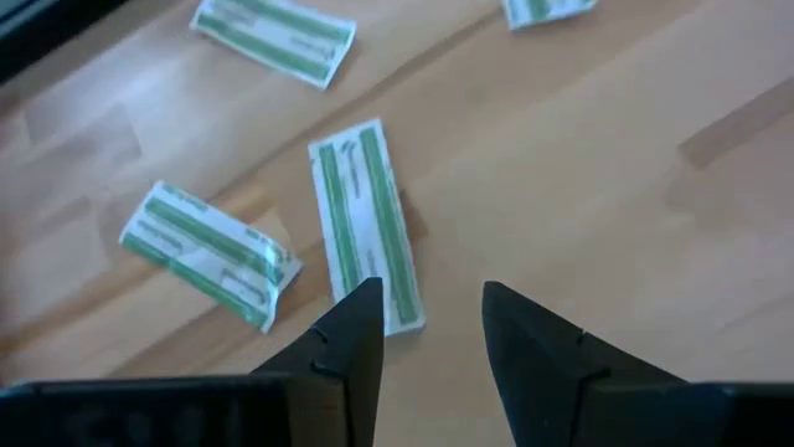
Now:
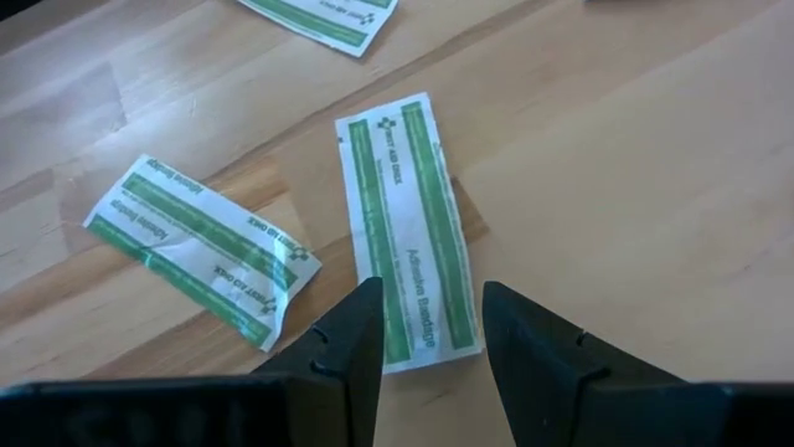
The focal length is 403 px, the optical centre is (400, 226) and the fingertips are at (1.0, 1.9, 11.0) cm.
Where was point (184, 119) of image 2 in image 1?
[188, 149]
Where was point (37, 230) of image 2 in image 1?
[84, 246]
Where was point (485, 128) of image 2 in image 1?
[426, 147]
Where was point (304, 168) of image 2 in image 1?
[286, 185]
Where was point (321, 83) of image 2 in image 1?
[295, 112]
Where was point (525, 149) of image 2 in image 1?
[458, 163]
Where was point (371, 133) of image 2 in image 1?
[336, 155]
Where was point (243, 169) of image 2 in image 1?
[238, 189]
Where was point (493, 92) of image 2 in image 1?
[433, 115]
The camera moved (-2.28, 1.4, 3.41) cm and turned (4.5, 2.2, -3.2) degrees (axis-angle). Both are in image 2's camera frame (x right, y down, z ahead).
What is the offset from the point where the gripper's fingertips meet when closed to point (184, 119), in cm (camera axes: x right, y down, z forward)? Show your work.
Same point in image 1: (188, 149)
Lens distortion: small
Corrected for the turn = (188, 149) rotated by (-4.5, -2.2, 3.2) degrees = (175, 168)
Parallax in y = 168 - 119 = 49 px
Pixels from centre = 168 - 226 = -58 px
Depth = (focal length * move down - pixels from centre * move ahead) / parallax = (403 * 1.4 - (-58) * 3.41) / 49 = (564.2 - (-197.78)) / 49 = 761.98 / 49 = 15.6 cm
Right of the camera ≈ -8.5 cm
Down from the camera ≈ -4.2 cm
Offset = (right, down, depth) - fingertips = (-8.5, -4.2, 15.6) - (1.0, 1.9, 11.0) = (-9.5, -6.1, 4.6) cm
If I closed now, would that point be between the fingertips? no
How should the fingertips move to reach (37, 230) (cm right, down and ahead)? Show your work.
Same point in image 1: (84, 246)
Lens distortion: small
Corrected for the turn = (84, 246) rotated by (-4.5, -2.2, 3.2) degrees = (55, 260)
Parallax in y = 260 - 230 = 30 px
Pixels from centre = 260 - 226 = 34 px
Depth = (focal length * move down - pixels from centre * move ahead) / parallax = (403 * 1.4 - 34 * 3.41) / 30 = (564.2 - 115.94) / 30 = 448.26 / 30 = 14.9 cm
Right of the camera ≈ -13.6 cm
Down from the camera ≈ 0.1 cm
Offset = (right, down, depth) - fingertips = (-13.6, 0.1, 14.9) - (1.0, 1.9, 11.0) = (-14.6, -1.8, 3.9) cm
If I closed now, would that point be between the fingertips? no
